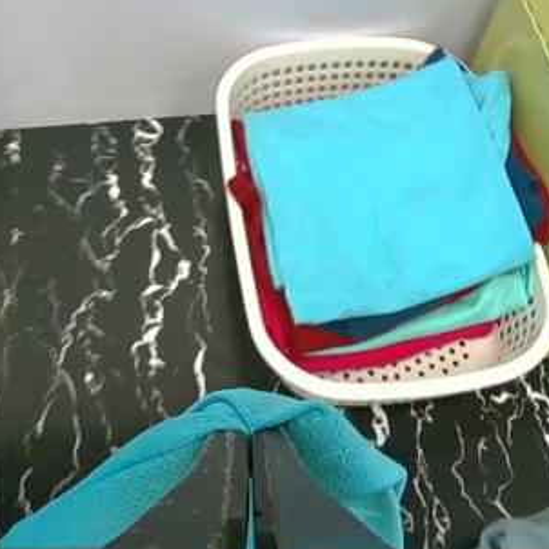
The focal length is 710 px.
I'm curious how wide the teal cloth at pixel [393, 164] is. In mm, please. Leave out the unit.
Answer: 194
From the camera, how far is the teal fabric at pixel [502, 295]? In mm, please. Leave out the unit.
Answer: 570
